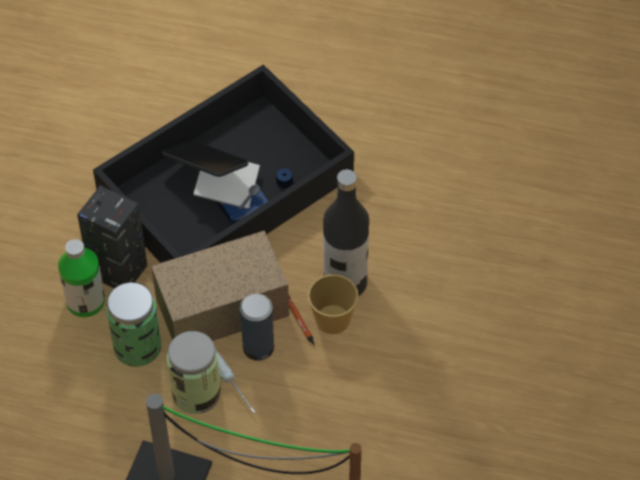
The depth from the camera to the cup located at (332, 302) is 3.04 metres.
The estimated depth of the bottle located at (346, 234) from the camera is 2.90 metres.
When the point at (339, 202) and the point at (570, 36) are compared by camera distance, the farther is the point at (570, 36).
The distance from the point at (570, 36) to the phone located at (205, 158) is 0.77 metres.
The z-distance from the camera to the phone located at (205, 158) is 3.13 metres.
